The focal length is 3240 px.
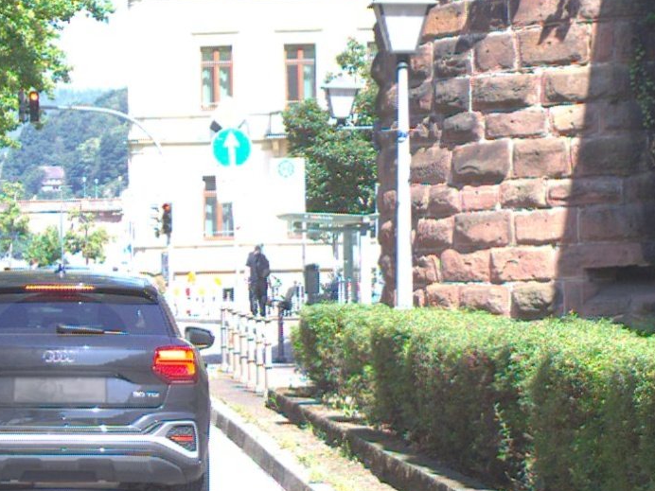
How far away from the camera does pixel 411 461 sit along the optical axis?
20.9 m

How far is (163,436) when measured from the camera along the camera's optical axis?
59.7 feet

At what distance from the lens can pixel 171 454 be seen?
18130mm

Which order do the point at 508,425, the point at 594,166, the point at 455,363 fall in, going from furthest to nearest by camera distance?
the point at 594,166 → the point at 455,363 → the point at 508,425

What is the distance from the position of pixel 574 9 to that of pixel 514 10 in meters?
0.85

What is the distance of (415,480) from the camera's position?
2057 cm

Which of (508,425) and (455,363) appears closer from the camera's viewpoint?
(508,425)

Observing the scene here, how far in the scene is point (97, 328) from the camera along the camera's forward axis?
1827 cm

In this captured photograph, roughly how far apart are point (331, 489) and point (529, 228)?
1870cm

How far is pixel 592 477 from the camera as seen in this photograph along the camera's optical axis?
1425 cm

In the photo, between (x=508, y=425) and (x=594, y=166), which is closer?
(x=508, y=425)

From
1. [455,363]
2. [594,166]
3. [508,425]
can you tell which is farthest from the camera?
[594,166]

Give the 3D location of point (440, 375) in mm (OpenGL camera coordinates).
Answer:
(720, -821, -20814)

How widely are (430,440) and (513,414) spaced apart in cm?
520

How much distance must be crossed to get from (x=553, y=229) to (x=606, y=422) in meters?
25.3

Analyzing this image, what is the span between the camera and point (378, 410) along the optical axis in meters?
26.8

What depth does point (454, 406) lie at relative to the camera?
66.7 ft

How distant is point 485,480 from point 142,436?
1.93 meters

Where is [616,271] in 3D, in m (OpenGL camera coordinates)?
(3.43, -0.31, -38.89)

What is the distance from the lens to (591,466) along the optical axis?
14.3 metres

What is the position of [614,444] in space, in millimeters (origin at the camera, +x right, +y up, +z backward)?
(1206, -830, -13732)

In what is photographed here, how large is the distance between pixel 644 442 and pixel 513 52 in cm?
2695
